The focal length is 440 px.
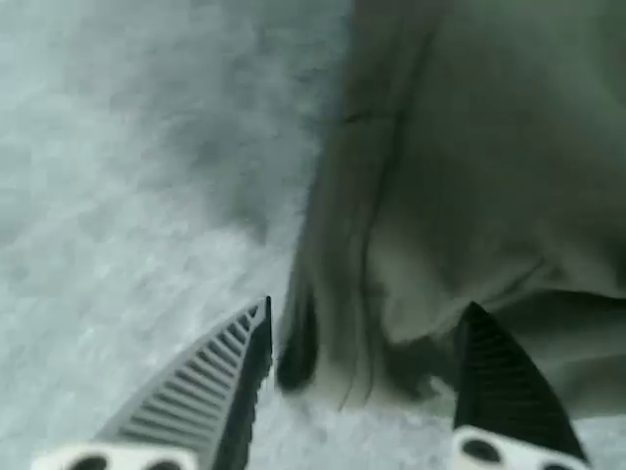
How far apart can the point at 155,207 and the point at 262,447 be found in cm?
11.8

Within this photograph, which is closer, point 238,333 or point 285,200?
point 238,333

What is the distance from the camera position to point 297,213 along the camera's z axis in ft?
0.505

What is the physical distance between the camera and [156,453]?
7.3 cm

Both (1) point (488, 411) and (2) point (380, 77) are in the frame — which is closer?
(1) point (488, 411)

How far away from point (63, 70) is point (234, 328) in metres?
0.092

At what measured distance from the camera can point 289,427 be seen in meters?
0.191

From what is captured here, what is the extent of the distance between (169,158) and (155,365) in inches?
3.28

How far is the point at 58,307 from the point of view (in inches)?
6.41

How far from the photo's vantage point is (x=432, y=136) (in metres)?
0.137

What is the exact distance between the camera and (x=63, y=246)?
0.153 metres

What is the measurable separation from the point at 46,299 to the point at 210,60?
10.3cm

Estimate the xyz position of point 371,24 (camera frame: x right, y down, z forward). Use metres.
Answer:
(0.020, -0.061, 0.132)

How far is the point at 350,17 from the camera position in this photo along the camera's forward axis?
0.130 m

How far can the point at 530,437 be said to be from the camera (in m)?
0.077

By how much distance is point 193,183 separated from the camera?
0.484 feet

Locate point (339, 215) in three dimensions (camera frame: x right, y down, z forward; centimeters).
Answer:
(1.2, -0.5, 14.5)

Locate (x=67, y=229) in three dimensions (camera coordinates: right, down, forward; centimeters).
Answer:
(-7.9, -0.1, 15.1)

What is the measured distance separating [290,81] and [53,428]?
17.0 centimetres

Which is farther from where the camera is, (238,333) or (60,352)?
(60,352)

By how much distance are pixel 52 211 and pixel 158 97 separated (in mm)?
53
